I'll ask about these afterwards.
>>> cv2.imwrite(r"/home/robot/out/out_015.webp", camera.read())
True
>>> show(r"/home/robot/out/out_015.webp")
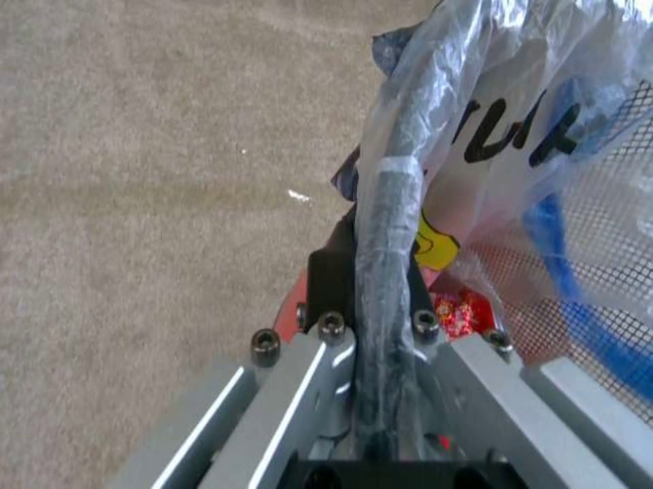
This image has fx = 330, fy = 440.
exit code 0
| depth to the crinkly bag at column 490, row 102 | 132 millimetres. |
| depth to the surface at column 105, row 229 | 434 millimetres. |
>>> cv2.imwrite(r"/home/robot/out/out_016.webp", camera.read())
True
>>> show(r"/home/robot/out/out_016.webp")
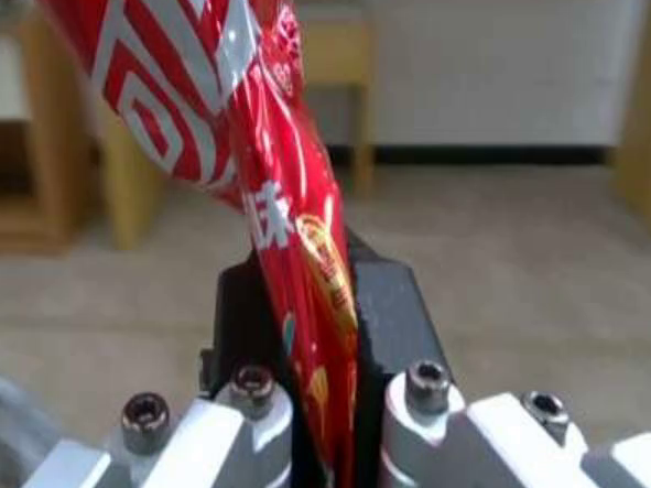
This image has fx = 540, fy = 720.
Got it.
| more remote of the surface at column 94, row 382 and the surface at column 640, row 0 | The surface at column 640, row 0. |
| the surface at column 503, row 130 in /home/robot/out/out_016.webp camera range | 1736 millimetres. |
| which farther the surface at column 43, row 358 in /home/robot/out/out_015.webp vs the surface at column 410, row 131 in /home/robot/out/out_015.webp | The surface at column 43, row 358 in /home/robot/out/out_015.webp. |
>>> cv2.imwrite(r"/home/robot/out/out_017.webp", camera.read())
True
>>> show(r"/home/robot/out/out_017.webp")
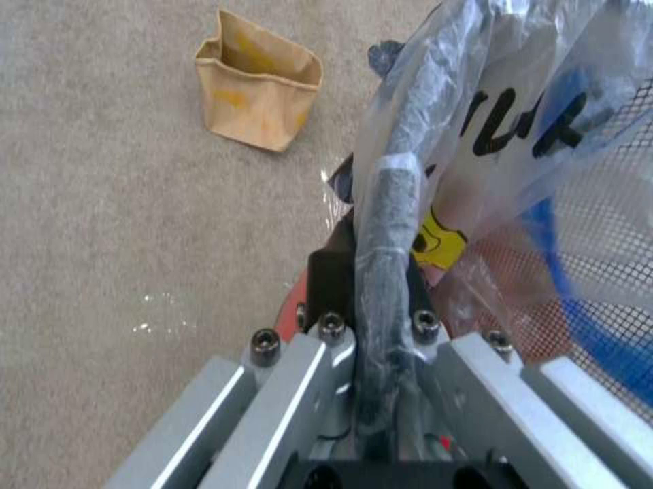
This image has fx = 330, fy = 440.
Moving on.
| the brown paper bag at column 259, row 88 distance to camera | 462 millimetres. |
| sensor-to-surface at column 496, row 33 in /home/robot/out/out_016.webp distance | 1653 millimetres. |
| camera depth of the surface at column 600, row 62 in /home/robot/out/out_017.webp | 134 millimetres. |
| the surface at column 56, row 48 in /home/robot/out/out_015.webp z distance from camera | 549 millimetres. |
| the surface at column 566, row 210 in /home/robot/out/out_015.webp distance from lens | 194 millimetres. |
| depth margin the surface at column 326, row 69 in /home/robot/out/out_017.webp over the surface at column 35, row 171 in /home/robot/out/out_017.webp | 176 millimetres. |
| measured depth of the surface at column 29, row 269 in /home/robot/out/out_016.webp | 1259 millimetres. |
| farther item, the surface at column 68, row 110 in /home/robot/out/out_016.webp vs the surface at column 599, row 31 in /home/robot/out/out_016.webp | The surface at column 599, row 31 in /home/robot/out/out_016.webp. |
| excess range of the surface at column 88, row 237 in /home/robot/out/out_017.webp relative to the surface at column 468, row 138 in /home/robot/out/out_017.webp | 243 millimetres. |
